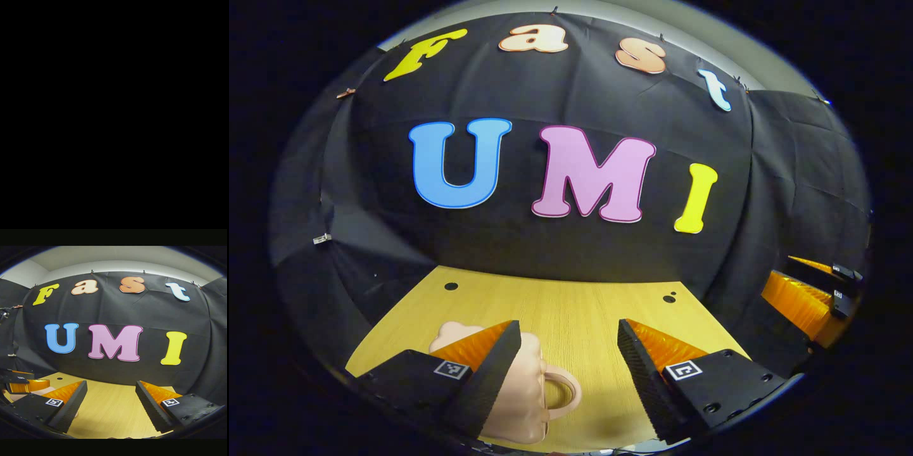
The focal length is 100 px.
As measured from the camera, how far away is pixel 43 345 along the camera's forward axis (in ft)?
2.133

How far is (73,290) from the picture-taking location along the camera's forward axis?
0.626 meters

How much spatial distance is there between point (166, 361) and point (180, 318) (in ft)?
1.253

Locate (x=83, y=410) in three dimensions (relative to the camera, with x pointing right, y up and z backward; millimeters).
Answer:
(-176, -447, -392)

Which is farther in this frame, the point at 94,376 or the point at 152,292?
the point at 94,376

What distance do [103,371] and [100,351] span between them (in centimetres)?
18.1

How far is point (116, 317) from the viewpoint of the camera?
61.1 cm

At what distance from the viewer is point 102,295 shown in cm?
60.4

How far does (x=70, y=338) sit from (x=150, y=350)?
592mm

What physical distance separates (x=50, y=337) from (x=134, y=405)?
2.868ft

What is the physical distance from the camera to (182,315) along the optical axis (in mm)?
530

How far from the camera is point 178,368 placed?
60.5cm

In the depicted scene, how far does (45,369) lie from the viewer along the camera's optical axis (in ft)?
2.319

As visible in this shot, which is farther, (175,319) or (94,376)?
(94,376)

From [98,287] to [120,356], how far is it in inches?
24.17

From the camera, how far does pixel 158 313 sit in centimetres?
56.5

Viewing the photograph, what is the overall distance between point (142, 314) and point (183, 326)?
0.336 m

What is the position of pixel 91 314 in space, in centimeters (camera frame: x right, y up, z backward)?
(-15.5, 22.6, -64.3)

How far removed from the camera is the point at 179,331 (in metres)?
0.556

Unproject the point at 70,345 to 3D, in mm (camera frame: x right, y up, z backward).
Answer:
(-336, -19, -708)
